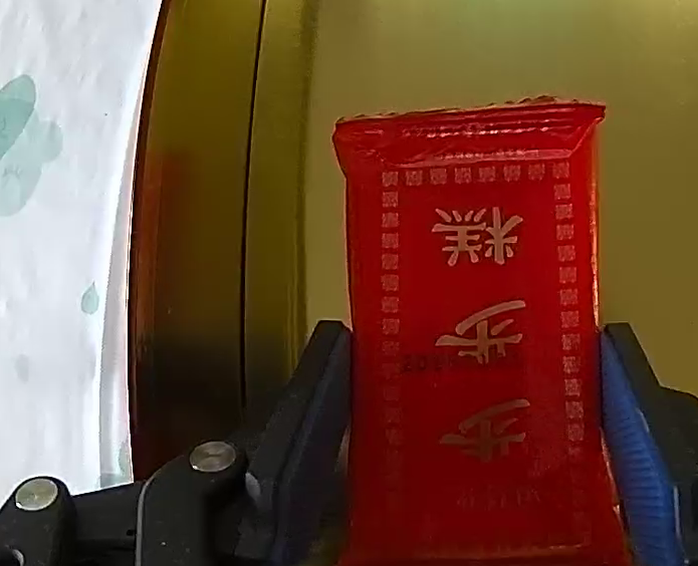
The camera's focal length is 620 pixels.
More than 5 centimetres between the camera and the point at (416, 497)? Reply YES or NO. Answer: YES
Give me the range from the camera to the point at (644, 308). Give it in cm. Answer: 12.5 centimetres
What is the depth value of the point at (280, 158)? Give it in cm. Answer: 15.1 centimetres
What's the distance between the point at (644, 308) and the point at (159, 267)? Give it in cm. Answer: 10.0 centimetres
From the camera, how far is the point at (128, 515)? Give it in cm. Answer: 8.3 centimetres
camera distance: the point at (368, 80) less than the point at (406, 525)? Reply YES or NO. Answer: NO
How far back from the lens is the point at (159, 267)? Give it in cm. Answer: 10.7 centimetres
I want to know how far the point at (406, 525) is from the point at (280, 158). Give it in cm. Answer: 9.0 centimetres
